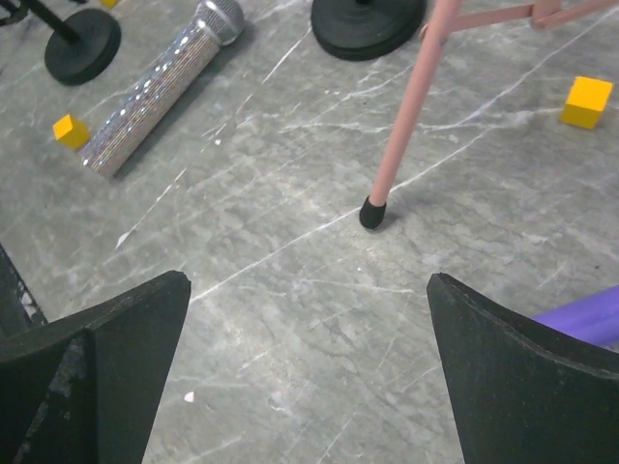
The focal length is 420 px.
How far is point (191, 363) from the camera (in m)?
0.37
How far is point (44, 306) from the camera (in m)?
0.44
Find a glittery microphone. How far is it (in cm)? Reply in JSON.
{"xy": [212, 31], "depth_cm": 43.2}
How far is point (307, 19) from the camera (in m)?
0.44
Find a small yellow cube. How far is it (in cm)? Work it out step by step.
Position in the image: (591, 91)
Opposite edges: (569, 95), (603, 108)
Apparent size = √((603 − 569)² + (108 − 95)²) = 36 px
Physical size ≈ 2.5 cm
Depth = focal length × physical size ÷ apparent size = 420 × 2.5 ÷ 36 = 29.2 cm
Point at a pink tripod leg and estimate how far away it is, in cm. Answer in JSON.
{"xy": [371, 215], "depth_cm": 33.6}
